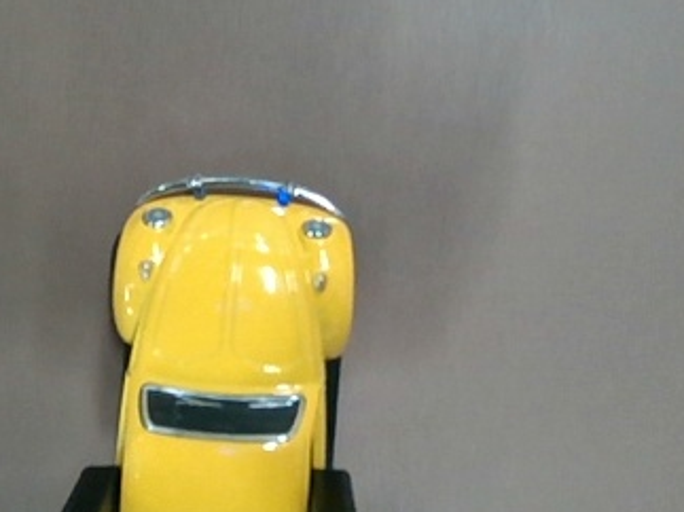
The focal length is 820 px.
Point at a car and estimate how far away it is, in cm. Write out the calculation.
Location: (234, 267)
Edge pixels: (117, 442), (331, 445)
Apparent size = sqrt((331 - 117)**2 + (445 - 442)**2) = 214 px
Physical size ~ 3.8 cm
Distance = focal length * physical size / apparent size = 820 * 3.8 / 214 = 14.6 cm
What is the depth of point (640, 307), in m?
0.17
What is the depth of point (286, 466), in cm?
14.0
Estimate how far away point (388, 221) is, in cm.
17.2
